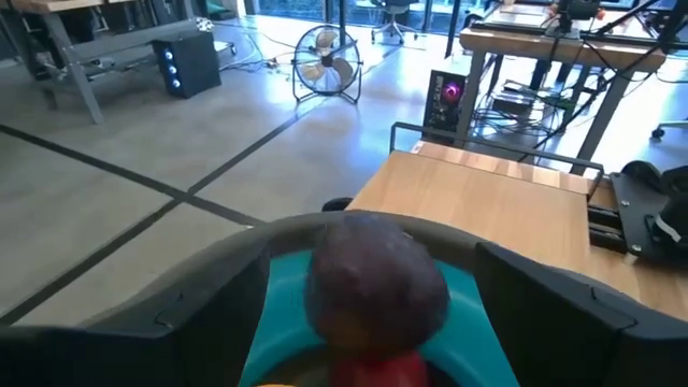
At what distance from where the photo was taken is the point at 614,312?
0.207 feet

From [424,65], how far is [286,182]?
8.137ft

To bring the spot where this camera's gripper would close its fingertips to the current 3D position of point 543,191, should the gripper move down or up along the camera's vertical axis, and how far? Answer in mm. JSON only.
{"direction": "up", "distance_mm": 24}

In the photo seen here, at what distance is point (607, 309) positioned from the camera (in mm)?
65

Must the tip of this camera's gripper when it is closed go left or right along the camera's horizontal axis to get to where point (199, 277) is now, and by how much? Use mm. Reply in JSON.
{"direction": "left", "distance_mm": 43}

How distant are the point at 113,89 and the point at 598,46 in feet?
12.073

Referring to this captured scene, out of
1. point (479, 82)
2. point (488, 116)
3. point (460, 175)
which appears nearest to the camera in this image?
point (460, 175)

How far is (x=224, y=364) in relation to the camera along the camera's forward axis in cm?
7.5

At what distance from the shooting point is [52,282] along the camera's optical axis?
146.0 centimetres

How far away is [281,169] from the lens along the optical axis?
2129 mm

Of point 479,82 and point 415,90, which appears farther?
point 415,90

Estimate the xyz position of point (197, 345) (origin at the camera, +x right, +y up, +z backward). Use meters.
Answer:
(-0.027, -0.027, -0.063)

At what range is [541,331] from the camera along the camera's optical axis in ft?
0.250

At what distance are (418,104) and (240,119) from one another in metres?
1.442

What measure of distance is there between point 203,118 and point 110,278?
5.128ft

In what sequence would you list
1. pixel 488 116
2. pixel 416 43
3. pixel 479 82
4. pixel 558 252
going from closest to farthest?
pixel 558 252
pixel 479 82
pixel 488 116
pixel 416 43

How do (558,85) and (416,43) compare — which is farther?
(416,43)

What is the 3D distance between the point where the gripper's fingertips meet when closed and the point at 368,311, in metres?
0.028

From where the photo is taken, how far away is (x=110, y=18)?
273.3 centimetres

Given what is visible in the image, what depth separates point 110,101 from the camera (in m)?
2.998

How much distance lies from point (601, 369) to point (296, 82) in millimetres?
3284

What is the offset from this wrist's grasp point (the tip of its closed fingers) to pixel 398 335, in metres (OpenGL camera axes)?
(0.009, -0.032, -0.019)

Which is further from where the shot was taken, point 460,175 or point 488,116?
point 488,116

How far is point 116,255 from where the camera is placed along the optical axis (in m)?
1.582

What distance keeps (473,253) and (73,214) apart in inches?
87.64

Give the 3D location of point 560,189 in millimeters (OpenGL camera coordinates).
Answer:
(201, 7, -325)

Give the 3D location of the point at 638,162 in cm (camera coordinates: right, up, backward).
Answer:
(46.5, 5.5, -54.8)
